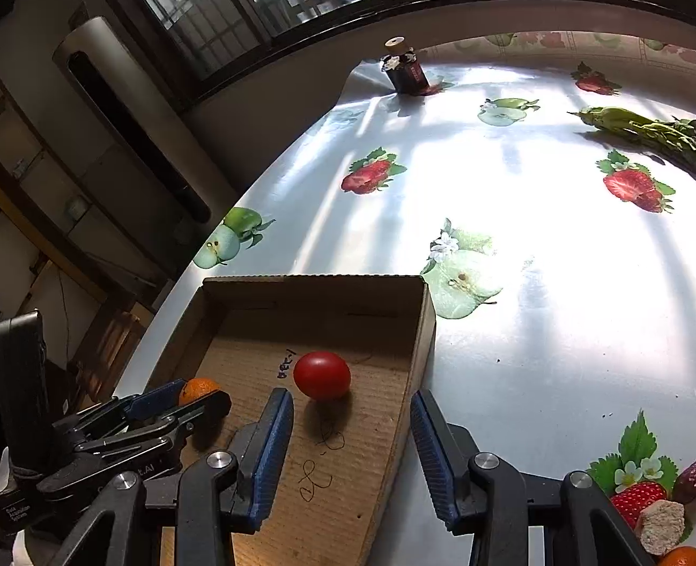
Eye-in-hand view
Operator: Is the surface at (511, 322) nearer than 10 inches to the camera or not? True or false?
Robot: true
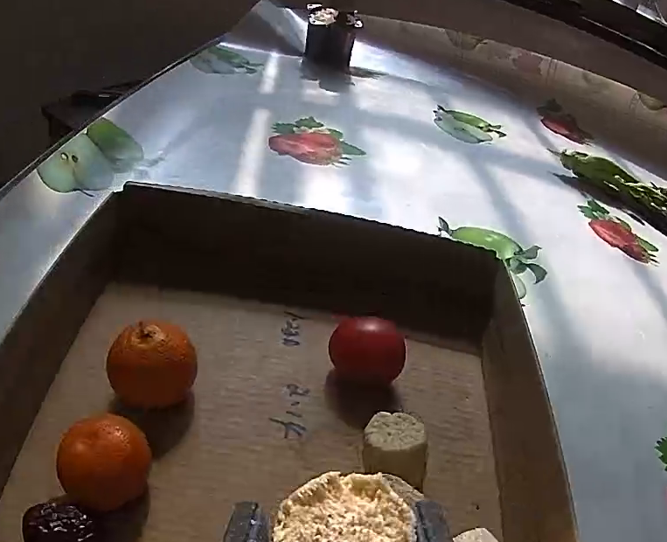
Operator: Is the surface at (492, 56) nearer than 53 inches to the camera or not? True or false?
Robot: true
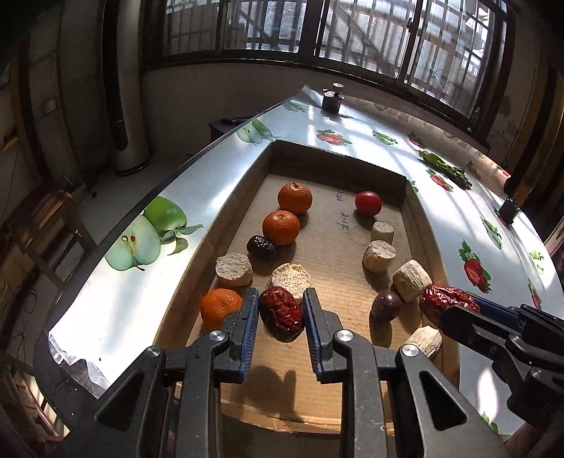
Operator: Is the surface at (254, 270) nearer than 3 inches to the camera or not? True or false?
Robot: false
